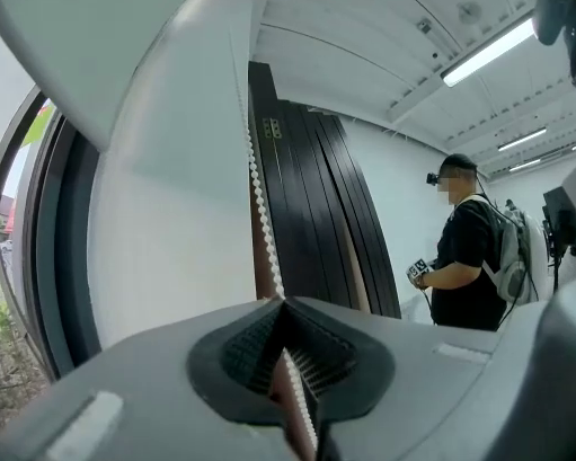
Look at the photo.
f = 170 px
Question: For my depth test, please say which of the point at [179, 306] and the point at [351, 72] is the farther object.
Answer: The point at [351, 72].

Question: farther from camera: the point at [259, 112] or the point at [414, 201]?
Answer: The point at [414, 201].

Question: From the camera's point of view, is the point at [167, 293] or the point at [407, 202] farther away?
Answer: The point at [407, 202].

Question: please estimate depth for the point at [215, 121]
Answer: About 26.1 cm.

